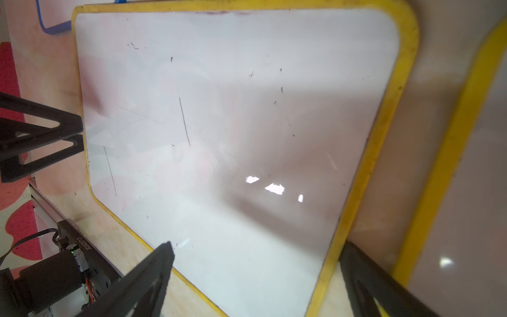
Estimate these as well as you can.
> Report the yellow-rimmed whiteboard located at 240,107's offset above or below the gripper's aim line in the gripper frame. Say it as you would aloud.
six centimetres up
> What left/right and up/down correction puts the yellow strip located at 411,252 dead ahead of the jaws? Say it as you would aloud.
seven centimetres right, one centimetre up
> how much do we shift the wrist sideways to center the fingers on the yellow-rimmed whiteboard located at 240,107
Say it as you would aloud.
one centimetre left
